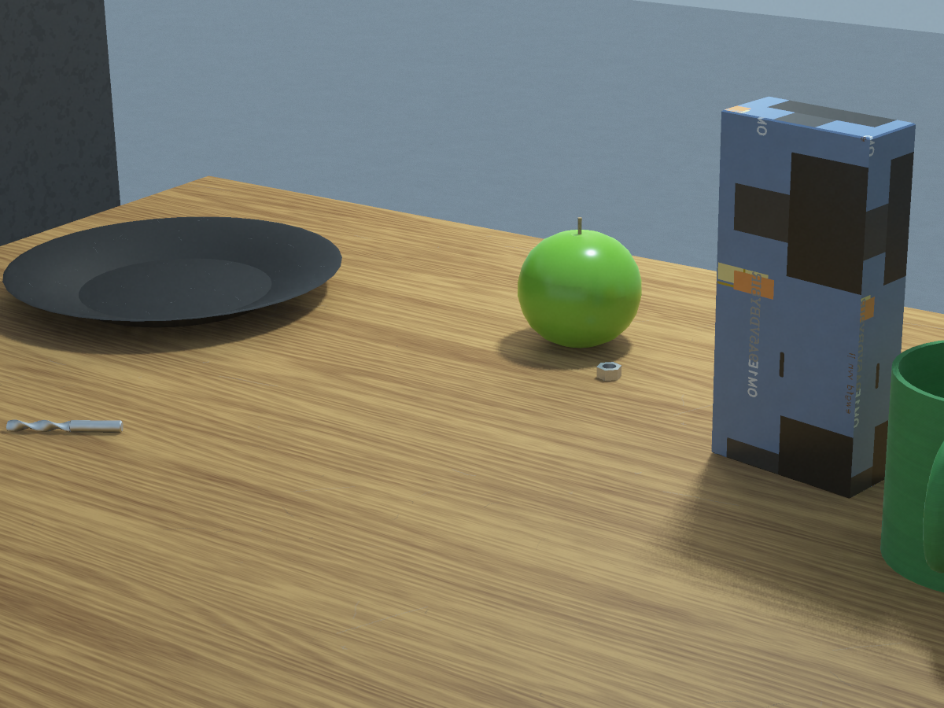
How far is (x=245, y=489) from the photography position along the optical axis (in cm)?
101.9

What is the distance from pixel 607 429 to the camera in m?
1.085

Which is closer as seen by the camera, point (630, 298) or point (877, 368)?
point (877, 368)

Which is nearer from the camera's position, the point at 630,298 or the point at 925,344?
the point at 925,344

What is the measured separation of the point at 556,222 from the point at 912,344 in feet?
9.016

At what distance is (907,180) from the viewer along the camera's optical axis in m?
0.963

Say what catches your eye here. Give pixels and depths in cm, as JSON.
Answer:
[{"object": "plate", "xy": [172, 270], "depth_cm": 134.7}]

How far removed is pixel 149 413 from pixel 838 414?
1.270 feet

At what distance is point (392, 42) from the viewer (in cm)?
558.9

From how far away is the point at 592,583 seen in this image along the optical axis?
0.915 m

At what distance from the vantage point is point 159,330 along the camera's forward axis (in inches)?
49.11

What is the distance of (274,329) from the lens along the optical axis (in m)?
1.245

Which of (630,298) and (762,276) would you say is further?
(630,298)

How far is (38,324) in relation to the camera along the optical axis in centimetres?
126.1

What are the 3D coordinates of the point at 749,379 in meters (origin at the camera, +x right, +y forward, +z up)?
(0.143, 1.021, -0.013)

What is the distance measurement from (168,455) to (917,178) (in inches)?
131.86

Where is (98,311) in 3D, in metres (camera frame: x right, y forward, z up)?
(-0.239, 1.269, 0.027)

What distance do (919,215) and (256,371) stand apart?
2.961 meters
